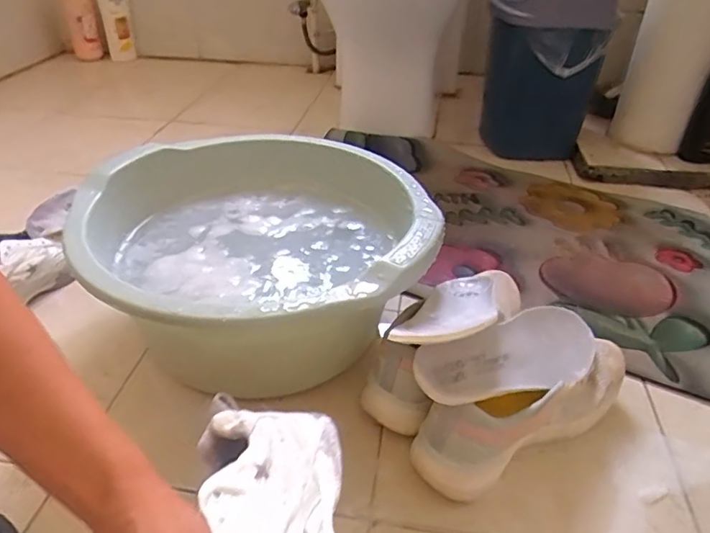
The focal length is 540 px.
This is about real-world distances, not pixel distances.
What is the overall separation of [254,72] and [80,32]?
54.0cm

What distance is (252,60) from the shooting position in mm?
1714

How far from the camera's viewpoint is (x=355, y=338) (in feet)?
1.883

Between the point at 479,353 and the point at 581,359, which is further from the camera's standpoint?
the point at 581,359

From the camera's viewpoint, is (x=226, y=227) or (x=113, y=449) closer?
(x=113, y=449)

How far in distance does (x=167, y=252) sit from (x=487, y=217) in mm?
540

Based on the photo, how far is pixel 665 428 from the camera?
1.930ft

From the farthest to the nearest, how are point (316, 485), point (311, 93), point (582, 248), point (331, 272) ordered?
point (311, 93)
point (582, 248)
point (331, 272)
point (316, 485)

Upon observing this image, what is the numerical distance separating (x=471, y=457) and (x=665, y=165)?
2.733 ft

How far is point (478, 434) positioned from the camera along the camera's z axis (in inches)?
18.55

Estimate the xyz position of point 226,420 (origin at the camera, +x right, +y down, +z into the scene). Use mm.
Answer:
(-96, 115, 401)

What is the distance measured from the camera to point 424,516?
1.652 ft

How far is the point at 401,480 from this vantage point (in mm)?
532

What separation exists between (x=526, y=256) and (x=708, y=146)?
19.44 inches

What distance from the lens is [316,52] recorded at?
1.607 metres

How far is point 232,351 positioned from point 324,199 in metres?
0.300

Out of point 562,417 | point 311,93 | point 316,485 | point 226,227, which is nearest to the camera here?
point 316,485

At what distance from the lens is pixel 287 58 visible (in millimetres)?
1666

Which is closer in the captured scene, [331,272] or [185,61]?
[331,272]

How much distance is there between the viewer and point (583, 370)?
55.0cm

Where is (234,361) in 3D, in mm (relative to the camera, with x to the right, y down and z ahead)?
(-123, 98, 552)

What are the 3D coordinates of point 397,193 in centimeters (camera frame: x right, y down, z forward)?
(5.3, -9.2, 67.6)

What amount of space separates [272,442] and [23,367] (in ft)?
0.534
